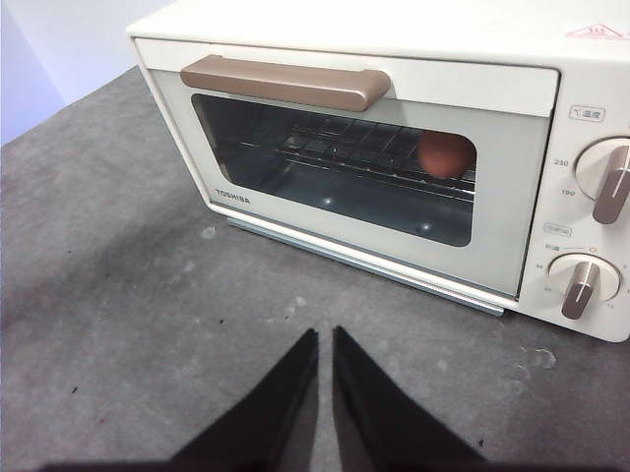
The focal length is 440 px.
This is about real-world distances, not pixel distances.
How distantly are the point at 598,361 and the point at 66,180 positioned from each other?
2.020 feet

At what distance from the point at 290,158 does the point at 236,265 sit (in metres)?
0.14

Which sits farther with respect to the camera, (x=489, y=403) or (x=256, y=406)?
(x=489, y=403)

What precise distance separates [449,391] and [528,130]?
17.7 centimetres

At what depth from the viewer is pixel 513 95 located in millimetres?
204

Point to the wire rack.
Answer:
(335,147)

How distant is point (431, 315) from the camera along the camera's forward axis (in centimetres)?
34.2

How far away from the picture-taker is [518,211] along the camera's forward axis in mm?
249

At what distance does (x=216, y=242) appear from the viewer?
44.8cm

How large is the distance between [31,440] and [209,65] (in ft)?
0.98

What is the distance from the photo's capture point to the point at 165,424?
1.038ft

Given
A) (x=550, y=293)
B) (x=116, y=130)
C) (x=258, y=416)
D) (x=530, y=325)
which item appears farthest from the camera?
(x=116, y=130)

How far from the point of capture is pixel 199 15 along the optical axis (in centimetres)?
31.2

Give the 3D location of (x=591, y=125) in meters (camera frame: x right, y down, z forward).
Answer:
(0.117, -0.048, 0.194)

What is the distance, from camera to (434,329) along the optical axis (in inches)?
13.09

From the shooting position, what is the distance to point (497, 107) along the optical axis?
0.695ft

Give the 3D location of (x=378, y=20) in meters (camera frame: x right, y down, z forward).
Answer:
(0.031, -0.119, 0.246)

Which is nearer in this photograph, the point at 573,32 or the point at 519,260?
the point at 573,32
